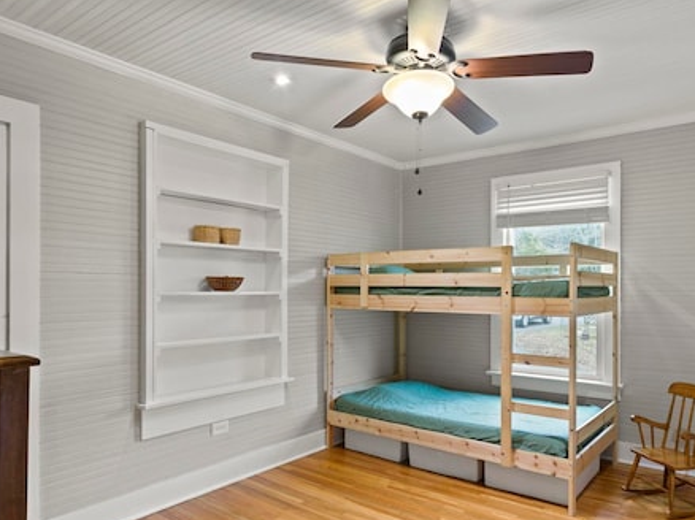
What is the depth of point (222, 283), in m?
3.42
